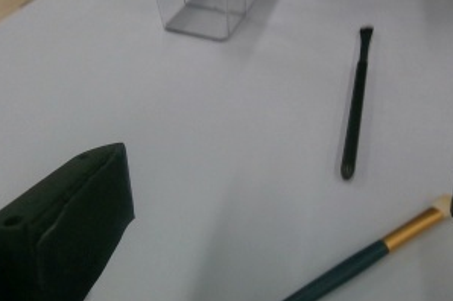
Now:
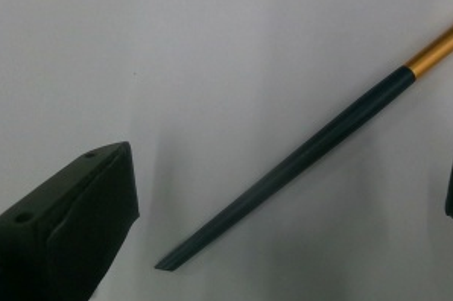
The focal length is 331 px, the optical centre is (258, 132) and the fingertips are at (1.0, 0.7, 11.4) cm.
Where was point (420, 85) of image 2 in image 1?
[393, 259]
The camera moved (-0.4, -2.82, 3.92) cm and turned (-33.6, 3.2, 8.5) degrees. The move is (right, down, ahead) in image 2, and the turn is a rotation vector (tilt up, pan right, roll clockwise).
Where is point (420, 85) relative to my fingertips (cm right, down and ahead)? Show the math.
Same point in image 1: (393, 259)
Lens distortion: small
Corrected for the turn = (393, 259) rotated by (33.6, -3.2, -8.5) degrees = (370, 39)
Disparity in x = 370 - 420 = -50 px
Pixels from centre = 370 - 258 = 112 px
Depth = (focal length * move right - pixels from centre * move ahead) / disparity = (331 * (-0.4) - 112 * 3.92) / (-50) = (-132.4 - 439.04) / (-50) = -571.44 / (-50) = 11.4 cm
Right of the camera = (x - centre x) * depth / focal length = (420 - 258) * 11.4 / 331 = 5.6 cm
Down from the camera = (y - centre y) * depth / focal length = (85 - 132) * 11.4 / 331 = -1.6 cm
Offset = (right, down, depth) - fingertips = (5.6, -1.6, 11.4) - (1.0, 0.7, 11.4) = (4.6, -2.3, 0.0) cm
Between the fingers? no
